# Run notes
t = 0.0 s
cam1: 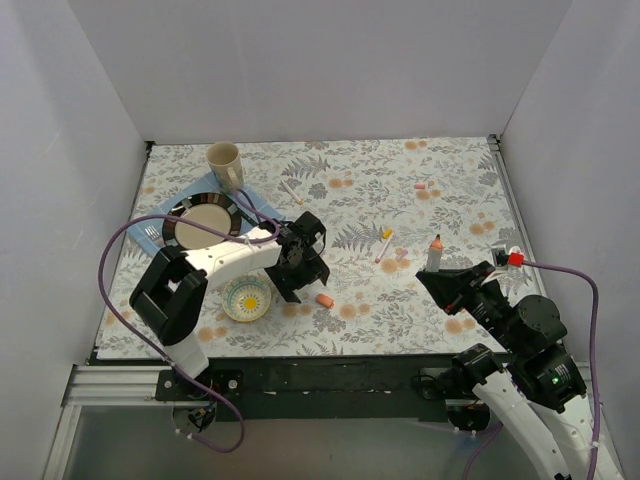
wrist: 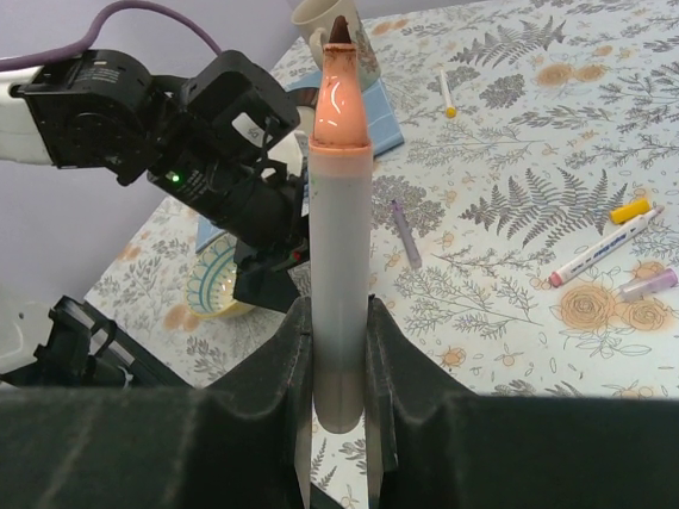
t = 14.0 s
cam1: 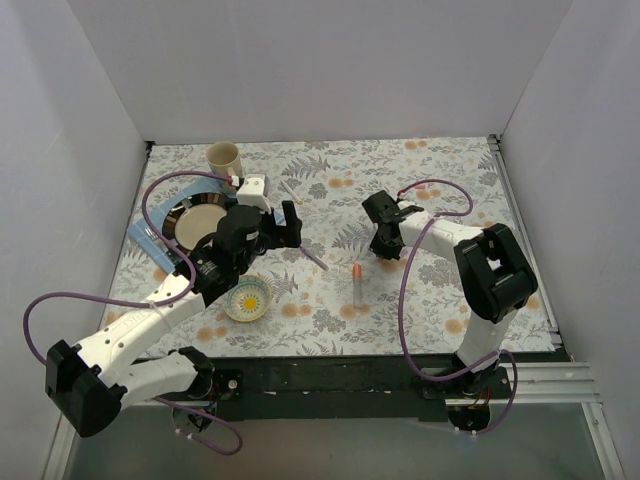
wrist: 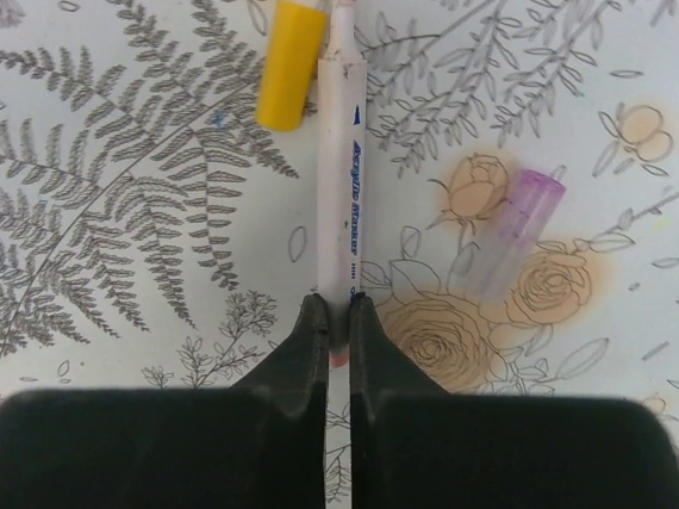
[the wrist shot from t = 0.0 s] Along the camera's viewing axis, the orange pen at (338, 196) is 98 mm out.
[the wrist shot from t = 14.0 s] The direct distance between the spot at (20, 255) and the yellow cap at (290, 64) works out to 116 mm.
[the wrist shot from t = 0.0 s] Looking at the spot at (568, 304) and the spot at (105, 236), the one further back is the spot at (105, 236).
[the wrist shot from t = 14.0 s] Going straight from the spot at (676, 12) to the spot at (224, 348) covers 162 mm.
